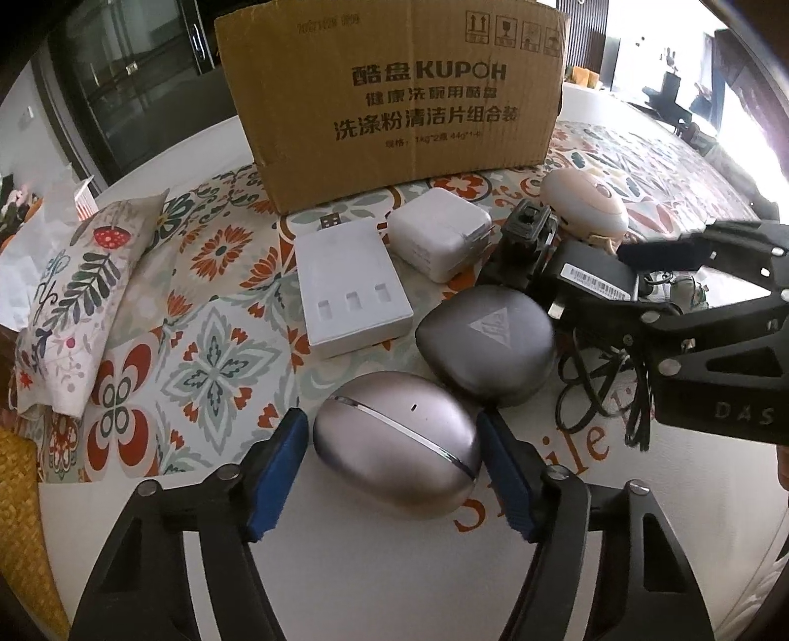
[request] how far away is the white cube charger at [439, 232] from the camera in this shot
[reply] That's 13.9 cm.
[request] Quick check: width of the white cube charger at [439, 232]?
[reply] It measures about 4.8 cm.
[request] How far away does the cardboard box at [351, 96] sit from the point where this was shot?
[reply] I'd say 13.3 cm.
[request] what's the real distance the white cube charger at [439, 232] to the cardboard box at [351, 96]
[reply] Straight line: 9.8 cm.
